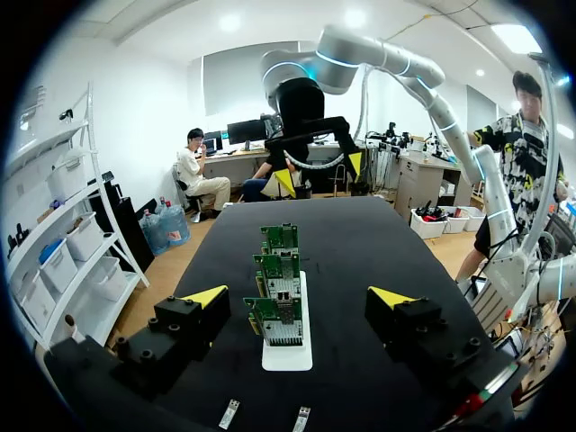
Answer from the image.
The surface at (238, 170) from the surface at (184, 136), distance?
=> 1.17 m
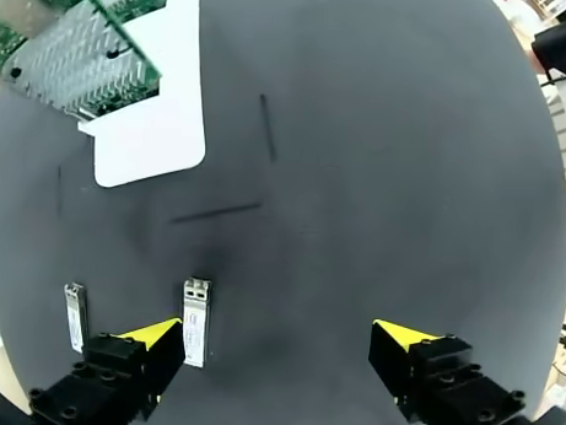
The surface at (387, 91) from the surface at (365, 33), distance?
=> 0.05 m
